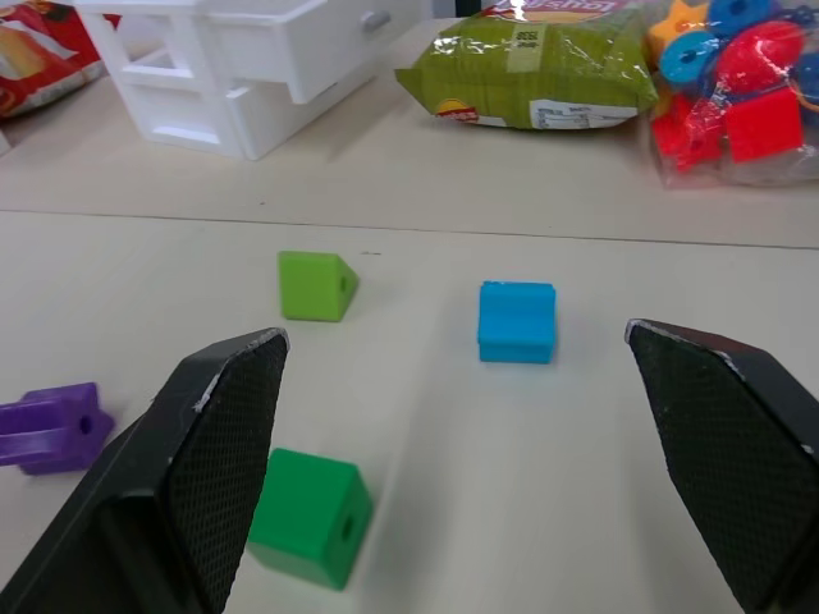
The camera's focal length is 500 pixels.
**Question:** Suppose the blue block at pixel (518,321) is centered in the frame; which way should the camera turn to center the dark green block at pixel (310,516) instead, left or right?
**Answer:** left

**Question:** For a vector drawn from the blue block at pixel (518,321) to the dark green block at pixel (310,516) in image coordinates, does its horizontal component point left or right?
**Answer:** left

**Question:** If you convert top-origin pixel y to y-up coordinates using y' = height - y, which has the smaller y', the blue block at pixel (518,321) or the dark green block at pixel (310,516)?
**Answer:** the dark green block

